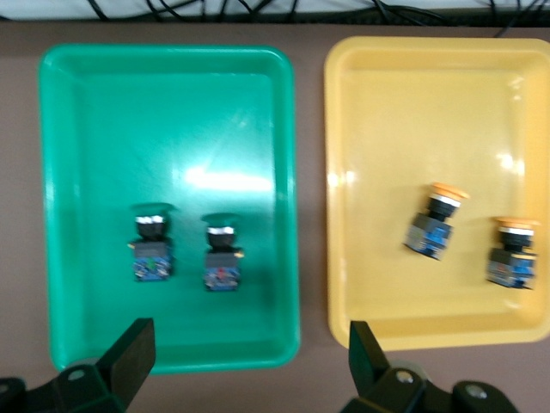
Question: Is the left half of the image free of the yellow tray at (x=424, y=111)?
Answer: Yes

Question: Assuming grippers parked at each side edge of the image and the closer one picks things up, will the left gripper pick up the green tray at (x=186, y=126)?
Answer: Yes

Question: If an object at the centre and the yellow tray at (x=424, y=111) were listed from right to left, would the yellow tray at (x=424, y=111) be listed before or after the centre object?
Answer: Before

